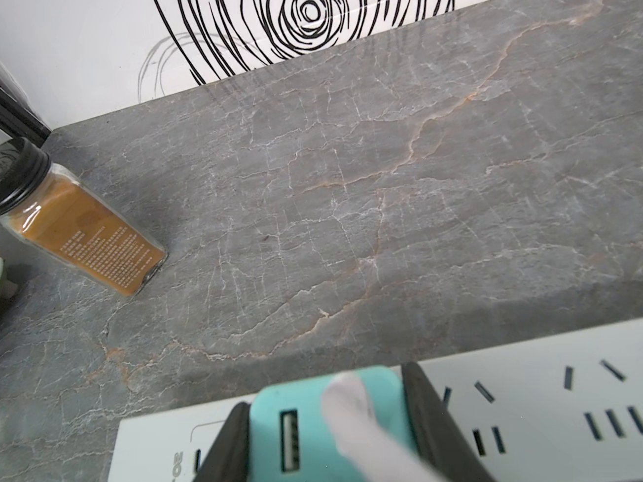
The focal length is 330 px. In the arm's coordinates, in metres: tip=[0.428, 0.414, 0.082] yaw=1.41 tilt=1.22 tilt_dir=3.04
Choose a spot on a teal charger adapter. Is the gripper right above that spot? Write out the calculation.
Teal charger adapter: pixel (302, 454)
Going straight down, the gripper lands at: (330, 427)
Offset right in the image ≈ -0.002 m
Offset up in the image ≈ -0.011 m
Image right, in the arm's axes = (cos(yaw), sin(yaw)) = (cos(1.41), sin(1.41)) = (0.160, 0.987)
Image up, in the arm's axes = (-sin(yaw), cos(yaw)) = (-0.987, 0.160)
Move = offset right × image right + offset up × image up = -0.002 × (0.160, 0.987) + (-0.011) × (-0.987, 0.160) = (0.011, -0.004) m
Target = tip + move = (0.428, 0.414) + (0.011, -0.004) = (0.439, 0.410) m
Length of the move = √(0.011² + (-0.004)²) = 0.012 m
Lined up (within 0.02 m)? 0.012 < 0.02, so yes
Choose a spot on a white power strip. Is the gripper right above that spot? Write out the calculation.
White power strip: pixel (629, 405)
Going straight down, the gripper lands at: (330, 427)
Offset right in the image ≈ 0.096 m
Offset up in the image ≈ 0.009 m
Image right, in the arm's axes = (cos(yaw), sin(yaw)) = (cos(1.41), sin(1.41)) = (0.160, 0.987)
Image up, in the arm's axes = (-sin(yaw), cos(yaw)) = (-0.987, 0.160)
Move = offset right × image right + offset up × image up = 0.096 × (0.160, 0.987) + 0.009 × (-0.987, 0.160) = (0.006, 0.096) m
Target = tip + move = (0.428, 0.414) + (0.006, 0.096) = (0.434, 0.510) m
Length of the move = √(0.006² + 0.096²) = 0.096 m
Lined up (within 0.02 m)? 0.096 ≥ 0.02, so no
